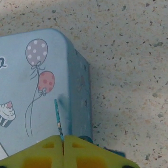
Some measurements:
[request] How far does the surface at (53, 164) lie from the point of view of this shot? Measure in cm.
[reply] 6.6 centimeters
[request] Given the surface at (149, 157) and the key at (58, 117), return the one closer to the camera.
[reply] the key at (58, 117)
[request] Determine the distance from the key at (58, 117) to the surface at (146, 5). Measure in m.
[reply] 0.136 meters
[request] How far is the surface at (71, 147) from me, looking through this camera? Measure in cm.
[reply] 7.8 centimeters
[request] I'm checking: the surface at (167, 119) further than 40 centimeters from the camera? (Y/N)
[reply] N
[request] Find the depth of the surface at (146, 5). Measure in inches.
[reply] 6.9 inches
